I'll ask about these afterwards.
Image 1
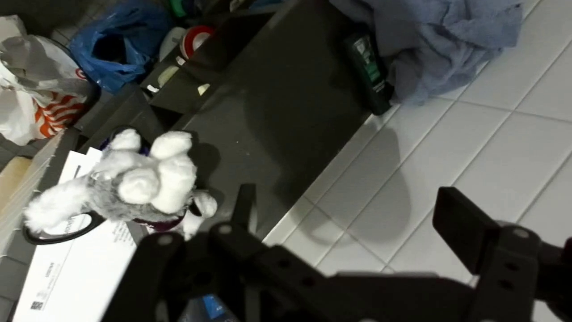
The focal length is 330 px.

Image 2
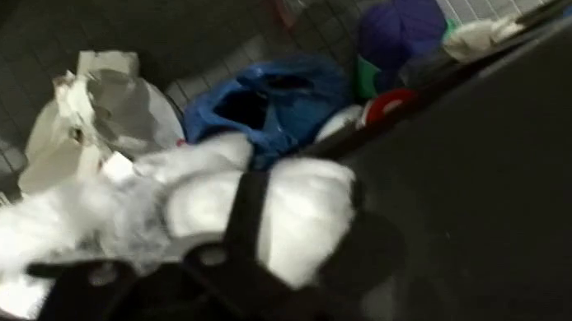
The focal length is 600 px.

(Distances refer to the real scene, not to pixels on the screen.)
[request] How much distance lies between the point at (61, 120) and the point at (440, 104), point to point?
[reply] Around 772 millimetres, point to point.
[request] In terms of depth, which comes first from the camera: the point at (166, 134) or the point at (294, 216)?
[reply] Looks like the point at (294, 216).
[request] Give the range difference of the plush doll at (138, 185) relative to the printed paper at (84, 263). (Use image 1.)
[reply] I'd say -95 millimetres.
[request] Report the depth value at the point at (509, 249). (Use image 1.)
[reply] Looks like 105 millimetres.
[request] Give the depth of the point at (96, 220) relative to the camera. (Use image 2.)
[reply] It's about 270 millimetres away.
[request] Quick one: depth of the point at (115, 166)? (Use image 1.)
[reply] It's roughly 321 millimetres from the lens.
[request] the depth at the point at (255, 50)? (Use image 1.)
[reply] It's about 409 millimetres away.
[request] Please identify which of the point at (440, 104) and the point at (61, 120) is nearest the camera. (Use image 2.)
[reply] That would be the point at (440, 104).
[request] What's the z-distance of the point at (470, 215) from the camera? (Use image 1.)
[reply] Its depth is about 132 millimetres.
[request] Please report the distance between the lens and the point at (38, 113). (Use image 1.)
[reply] Around 990 millimetres.
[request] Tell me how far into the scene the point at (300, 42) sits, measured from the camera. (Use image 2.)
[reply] The point at (300, 42) sits about 1278 millimetres away.
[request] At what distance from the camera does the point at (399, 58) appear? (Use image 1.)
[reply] Approximately 443 millimetres.
